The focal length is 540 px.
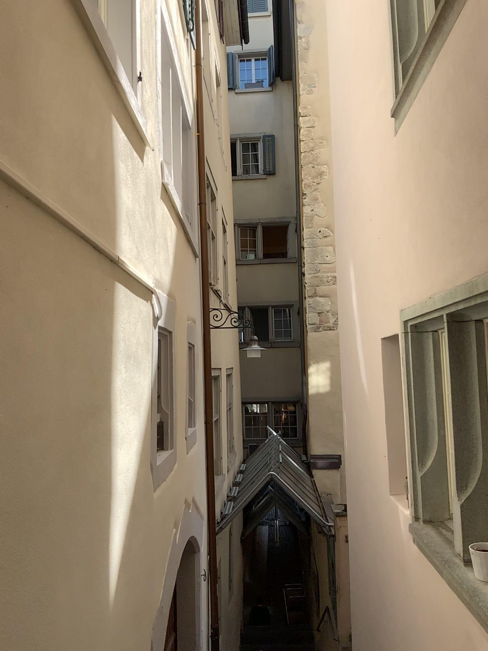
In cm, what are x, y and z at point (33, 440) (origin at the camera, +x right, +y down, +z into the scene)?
(-66, 36, 169)

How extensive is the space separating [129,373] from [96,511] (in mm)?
856

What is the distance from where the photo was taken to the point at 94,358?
2314 millimetres

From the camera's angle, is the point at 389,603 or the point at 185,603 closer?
the point at 389,603

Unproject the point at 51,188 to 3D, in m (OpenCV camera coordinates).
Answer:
(-0.67, -0.47, 1.87)

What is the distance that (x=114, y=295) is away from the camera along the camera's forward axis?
271 cm

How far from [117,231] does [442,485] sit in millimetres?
2140

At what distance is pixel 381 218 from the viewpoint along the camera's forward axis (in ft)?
13.2

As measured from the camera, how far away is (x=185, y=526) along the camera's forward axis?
4.61 meters

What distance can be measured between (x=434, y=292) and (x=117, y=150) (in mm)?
1792

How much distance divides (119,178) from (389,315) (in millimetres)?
2099

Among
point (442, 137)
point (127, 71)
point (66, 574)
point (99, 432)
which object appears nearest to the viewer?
point (66, 574)

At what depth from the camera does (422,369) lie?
10.4ft

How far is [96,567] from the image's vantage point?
7.56 ft

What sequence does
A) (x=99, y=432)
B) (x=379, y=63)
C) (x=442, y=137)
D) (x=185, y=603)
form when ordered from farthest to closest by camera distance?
(x=185, y=603) > (x=379, y=63) > (x=442, y=137) > (x=99, y=432)

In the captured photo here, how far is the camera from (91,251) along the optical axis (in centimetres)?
229

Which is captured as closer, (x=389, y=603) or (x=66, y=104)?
(x=66, y=104)

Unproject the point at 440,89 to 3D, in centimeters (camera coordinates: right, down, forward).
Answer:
(93, -112, 258)

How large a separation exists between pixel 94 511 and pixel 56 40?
184cm

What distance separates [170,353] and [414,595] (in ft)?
8.24

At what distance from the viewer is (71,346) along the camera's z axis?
2.04m

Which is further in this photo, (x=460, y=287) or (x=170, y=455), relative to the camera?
(x=170, y=455)

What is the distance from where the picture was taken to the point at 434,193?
8.96 feet
